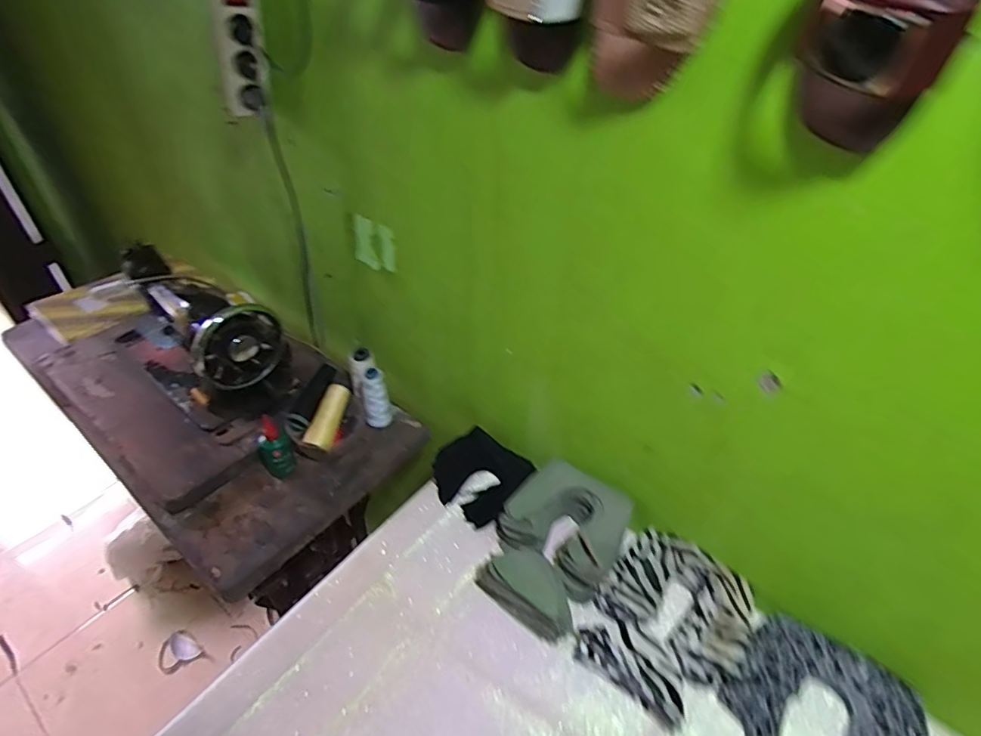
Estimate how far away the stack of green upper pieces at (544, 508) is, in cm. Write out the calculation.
Edge pixels: (511, 497), (613, 566)
Real span: about 17.3 cm
Span in the image = sqrt((613 - 511)^2 + (566 - 497)^2) = 123 px
Focal length: about 520 px
Distance = focal length * real span / span in the image = 520 * 17.3 / 123 = 73.1 cm
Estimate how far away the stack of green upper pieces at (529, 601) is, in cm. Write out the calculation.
Edge pixels: (488, 558), (571, 632)
Real span: about 14.0 cm
Span in the image = sqrt((571 - 488)^2 + (632 - 558)^2) = 111 px
Distance = focal length * real span / span in the image = 520 * 14.0 / 111 = 65.6 cm
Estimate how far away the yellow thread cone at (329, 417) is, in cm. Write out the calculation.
Edge pixels: (346, 386), (314, 448)
Real span: about 11.2 cm
Span in the image = sqrt((346 - 314)^2 + (448 - 386)^2) = 70 px
Distance = focal length * real span / span in the image = 520 * 11.2 / 70 = 83.2 cm
